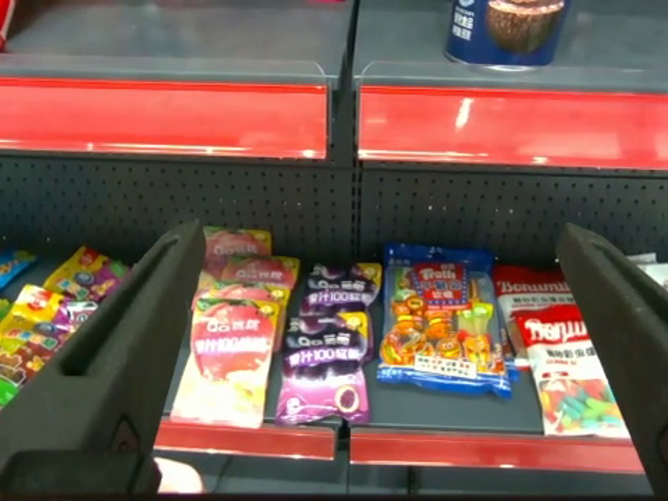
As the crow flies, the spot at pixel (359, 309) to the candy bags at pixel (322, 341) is 7 cm.
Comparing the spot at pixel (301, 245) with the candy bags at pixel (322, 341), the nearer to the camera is the candy bags at pixel (322, 341).
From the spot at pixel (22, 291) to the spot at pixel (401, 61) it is 69 cm.
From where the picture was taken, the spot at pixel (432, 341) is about 58 cm away.
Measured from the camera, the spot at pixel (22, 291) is 69 cm away.
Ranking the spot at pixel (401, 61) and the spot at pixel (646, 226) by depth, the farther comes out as the spot at pixel (646, 226).
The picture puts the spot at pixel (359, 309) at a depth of 64 cm.
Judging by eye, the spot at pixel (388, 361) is 56 cm from the camera.
